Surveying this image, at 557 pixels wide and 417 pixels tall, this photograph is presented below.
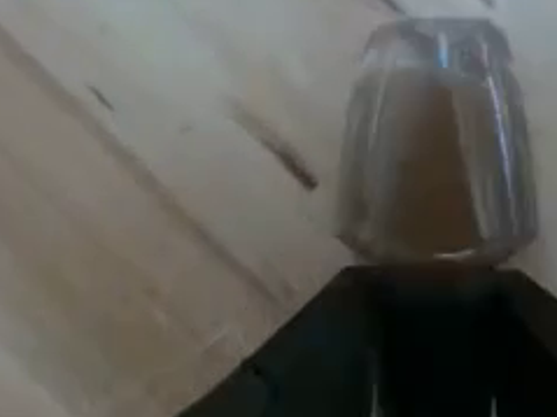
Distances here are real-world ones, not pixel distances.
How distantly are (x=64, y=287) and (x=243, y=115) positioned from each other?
1.26 inches

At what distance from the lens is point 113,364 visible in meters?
0.101

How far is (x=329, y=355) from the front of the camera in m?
0.078

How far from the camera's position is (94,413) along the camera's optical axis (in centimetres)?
10.2

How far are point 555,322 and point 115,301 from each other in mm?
54

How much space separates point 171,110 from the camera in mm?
97

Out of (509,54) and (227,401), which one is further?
(509,54)

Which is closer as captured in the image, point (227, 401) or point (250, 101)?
point (227, 401)

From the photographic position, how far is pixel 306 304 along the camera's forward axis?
94 millimetres

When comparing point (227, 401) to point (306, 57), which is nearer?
point (227, 401)

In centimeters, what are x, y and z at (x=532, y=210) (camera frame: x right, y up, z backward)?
(3.1, 0.0, -9.0)

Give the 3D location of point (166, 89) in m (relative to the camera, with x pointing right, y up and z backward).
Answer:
(-0.014, 0.015, -0.097)

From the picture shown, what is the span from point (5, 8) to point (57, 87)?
0.012 meters

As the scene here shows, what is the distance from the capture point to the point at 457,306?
8.6cm

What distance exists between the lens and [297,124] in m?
0.095

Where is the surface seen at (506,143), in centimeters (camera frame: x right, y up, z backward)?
(2.7, 0.8, -8.6)

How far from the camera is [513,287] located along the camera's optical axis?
94 millimetres

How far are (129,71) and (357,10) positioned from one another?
1.16 inches

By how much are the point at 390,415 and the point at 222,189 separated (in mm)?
34

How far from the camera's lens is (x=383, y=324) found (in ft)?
0.293
